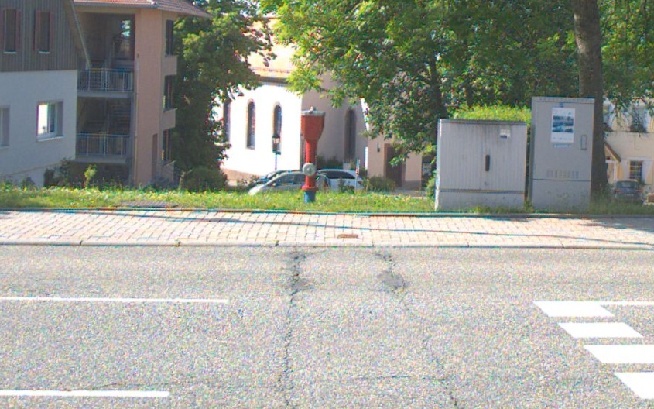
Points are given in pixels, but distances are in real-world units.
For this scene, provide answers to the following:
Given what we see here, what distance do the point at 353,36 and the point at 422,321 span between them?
7.97 m

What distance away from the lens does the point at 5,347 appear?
8016 millimetres

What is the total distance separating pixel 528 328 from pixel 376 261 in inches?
136

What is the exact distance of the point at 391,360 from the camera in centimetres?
769

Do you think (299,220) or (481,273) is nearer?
(481,273)

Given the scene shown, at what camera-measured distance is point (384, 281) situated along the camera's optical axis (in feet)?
35.5

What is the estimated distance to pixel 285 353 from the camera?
7892mm

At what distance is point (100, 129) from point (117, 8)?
7.16 m

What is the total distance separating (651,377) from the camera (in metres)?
7.16

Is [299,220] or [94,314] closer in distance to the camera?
[94,314]

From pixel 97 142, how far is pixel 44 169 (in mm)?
22852

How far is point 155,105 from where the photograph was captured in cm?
6708

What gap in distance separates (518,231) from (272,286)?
4.40m

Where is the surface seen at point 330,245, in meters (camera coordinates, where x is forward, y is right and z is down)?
(13.18, 0.04, 0.40)

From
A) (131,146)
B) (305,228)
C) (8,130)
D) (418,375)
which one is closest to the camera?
(418,375)

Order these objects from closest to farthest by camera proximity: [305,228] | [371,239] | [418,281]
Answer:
[418,281] → [371,239] → [305,228]

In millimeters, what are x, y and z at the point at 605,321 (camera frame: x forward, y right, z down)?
(8906, 1992, 797)

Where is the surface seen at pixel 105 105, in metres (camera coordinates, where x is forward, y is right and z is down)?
(69.11, -12.07, -5.18)

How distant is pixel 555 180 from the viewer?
15.9 metres

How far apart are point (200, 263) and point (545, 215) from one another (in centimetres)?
523

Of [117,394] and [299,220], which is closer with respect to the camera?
[117,394]

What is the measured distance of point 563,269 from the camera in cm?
1153

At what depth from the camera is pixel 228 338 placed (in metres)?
8.28
